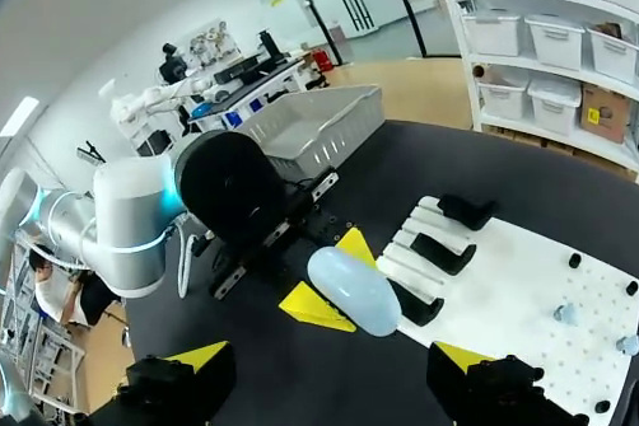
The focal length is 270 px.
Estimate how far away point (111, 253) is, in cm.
23.7
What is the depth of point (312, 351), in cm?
26.4
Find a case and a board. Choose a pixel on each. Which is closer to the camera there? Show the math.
Case: at (354, 288), depth: about 12.0 cm
Board: at (508, 300), depth: about 20.7 cm
Comparison: 12.0 < 20.7
Closer: case
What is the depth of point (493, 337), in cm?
19.6
